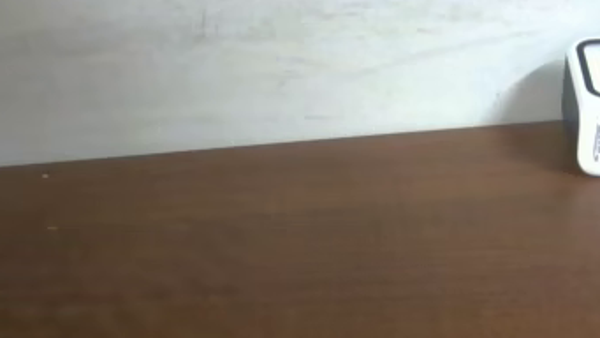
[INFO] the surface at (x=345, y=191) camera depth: 52.0 centimeters
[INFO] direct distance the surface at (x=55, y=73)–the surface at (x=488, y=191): 46.6 centimeters
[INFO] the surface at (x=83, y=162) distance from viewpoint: 65.5 centimeters
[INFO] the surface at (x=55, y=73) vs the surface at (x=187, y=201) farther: the surface at (x=55, y=73)
